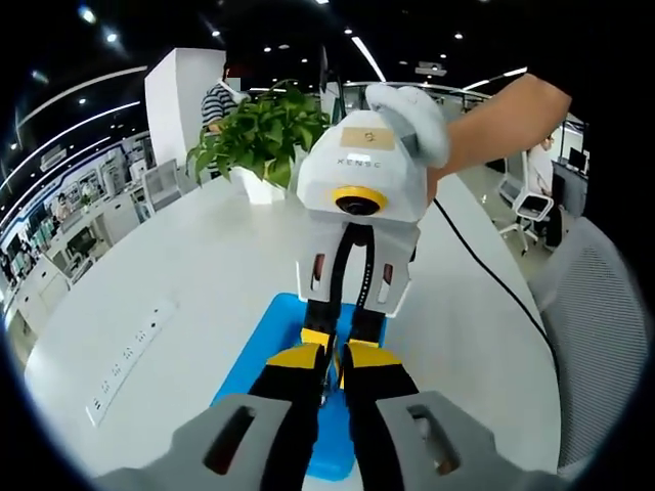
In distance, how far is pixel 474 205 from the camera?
512 millimetres

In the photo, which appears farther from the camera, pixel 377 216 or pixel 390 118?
pixel 377 216

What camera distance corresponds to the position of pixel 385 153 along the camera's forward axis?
0.087m

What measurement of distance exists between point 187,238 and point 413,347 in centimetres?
55.0

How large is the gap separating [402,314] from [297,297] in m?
0.135

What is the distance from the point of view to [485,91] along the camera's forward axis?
3.532m

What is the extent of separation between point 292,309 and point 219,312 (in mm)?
128

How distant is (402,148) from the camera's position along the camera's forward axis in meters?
0.089

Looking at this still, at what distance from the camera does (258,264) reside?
0.367m

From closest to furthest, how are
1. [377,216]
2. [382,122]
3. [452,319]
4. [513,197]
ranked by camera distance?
1. [382,122]
2. [377,216]
3. [452,319]
4. [513,197]

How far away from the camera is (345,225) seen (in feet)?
0.507

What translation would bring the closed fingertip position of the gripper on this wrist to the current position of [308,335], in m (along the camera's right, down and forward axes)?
(-0.020, 0.004, 0.028)

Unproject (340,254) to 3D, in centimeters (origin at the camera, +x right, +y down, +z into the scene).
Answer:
(0.6, 0.6, 15.6)

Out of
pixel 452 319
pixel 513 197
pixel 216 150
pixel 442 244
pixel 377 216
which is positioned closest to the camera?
pixel 377 216

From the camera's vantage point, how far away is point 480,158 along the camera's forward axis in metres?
0.170

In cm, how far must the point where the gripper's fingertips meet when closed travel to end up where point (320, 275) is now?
5.4

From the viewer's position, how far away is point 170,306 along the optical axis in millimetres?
283

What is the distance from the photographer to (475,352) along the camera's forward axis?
0.192 metres

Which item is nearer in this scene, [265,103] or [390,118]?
[390,118]

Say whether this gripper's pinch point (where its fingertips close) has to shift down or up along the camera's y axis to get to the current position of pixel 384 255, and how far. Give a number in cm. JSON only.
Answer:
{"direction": "up", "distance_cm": 5.2}

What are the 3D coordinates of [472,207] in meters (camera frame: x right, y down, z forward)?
(0.388, -0.108, 0.501)

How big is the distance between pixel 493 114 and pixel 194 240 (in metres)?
0.604

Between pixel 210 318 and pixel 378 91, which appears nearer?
pixel 378 91

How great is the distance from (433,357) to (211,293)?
333 millimetres

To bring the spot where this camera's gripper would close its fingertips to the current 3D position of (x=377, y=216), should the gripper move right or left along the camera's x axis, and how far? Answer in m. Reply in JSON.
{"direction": "right", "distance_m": 0.023}

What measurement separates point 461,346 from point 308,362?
8.41 inches

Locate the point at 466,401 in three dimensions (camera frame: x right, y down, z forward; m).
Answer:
(0.138, 0.159, 0.146)
